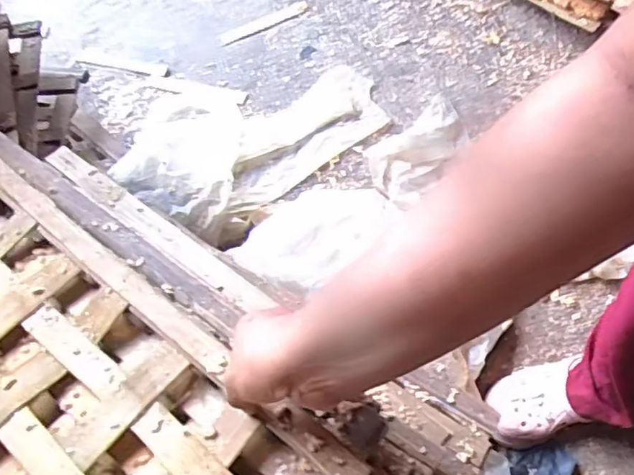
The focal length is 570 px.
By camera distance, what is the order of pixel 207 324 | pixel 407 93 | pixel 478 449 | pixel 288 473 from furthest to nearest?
pixel 407 93
pixel 478 449
pixel 207 324
pixel 288 473

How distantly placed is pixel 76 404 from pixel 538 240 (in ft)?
1.190

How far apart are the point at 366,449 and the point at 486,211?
0.231m

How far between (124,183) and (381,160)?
1.567 ft

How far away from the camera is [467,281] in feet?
0.885

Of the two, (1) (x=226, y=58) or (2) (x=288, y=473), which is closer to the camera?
(2) (x=288, y=473)

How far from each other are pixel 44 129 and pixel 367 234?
54.2 centimetres

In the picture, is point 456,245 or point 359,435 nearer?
point 456,245

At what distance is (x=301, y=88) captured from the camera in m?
1.301

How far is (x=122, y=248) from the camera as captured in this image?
1.745ft

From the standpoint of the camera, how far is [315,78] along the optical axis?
130.9 centimetres

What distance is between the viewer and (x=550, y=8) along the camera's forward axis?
4.286 ft

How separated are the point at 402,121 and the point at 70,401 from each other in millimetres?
945

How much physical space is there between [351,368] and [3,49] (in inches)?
33.57

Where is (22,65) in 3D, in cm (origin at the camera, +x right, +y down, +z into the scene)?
(-44.0, -25.9, 89.6)

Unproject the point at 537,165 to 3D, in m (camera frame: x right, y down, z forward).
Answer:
(0.097, -0.032, 0.248)

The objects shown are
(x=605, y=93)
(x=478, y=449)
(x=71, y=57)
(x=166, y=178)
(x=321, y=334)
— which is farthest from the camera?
(x=71, y=57)

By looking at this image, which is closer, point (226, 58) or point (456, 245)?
point (456, 245)

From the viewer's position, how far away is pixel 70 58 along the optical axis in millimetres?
1413

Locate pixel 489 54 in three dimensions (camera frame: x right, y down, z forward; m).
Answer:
(0.408, -0.434, 1.332)

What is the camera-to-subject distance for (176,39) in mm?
1409

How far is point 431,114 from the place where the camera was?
1228 millimetres

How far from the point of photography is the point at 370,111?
124.4 cm
